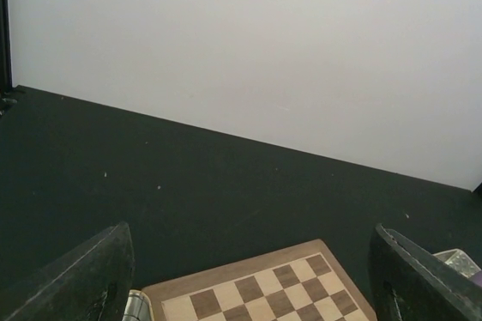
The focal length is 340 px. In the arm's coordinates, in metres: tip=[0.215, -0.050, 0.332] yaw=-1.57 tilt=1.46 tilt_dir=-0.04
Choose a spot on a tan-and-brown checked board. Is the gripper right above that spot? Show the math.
Tan-and-brown checked board: pixel (295, 290)
Going straight down, the gripper lands: below the picture
Gap right in the picture ≈ 0.167 m
Gap up in the picture ≈ 0.201 m
Picture right, in the arm's axes = (cos(yaw), sin(yaw)) = (cos(-1.57), sin(-1.57)) = (0.001, -1.000)
Picture up, in the arm's axes = (-sin(yaw), cos(yaw)) = (1.000, 0.001)
Move = gap right × picture right + gap up × picture up = 0.167 × (0.001, -1.000) + 0.201 × (1.000, 0.001) = (0.201, -0.167) m
New position = tip + move = (0.215, -0.050) + (0.201, -0.167) = (0.416, -0.217) m
Distance to move = √(0.201² + (-0.167)²) = 0.261 m
Lined up (within 0.02 m)? 0.261 ≥ 0.02, so no
